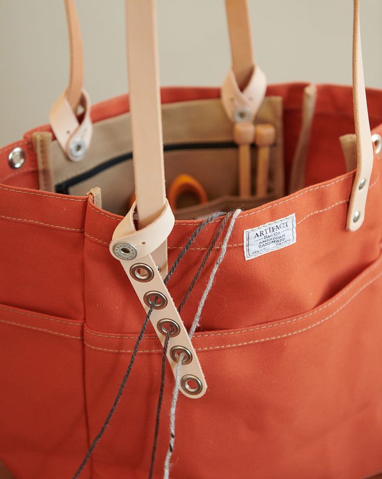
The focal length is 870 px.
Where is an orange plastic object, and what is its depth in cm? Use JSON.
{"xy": [184, 188], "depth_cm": 94.8}
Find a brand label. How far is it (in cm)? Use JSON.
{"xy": [270, 237], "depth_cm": 67.6}
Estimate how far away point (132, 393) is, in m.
0.71
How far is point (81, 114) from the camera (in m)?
0.86
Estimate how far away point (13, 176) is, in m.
0.80
